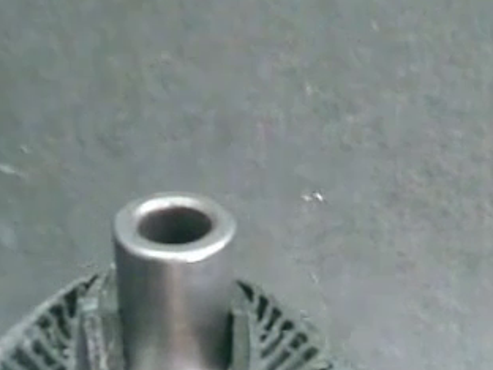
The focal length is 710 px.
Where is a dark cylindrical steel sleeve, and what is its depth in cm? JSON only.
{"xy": [155, 310], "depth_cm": 11.4}
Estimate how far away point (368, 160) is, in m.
0.231
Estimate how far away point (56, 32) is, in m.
0.208
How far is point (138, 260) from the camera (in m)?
0.111
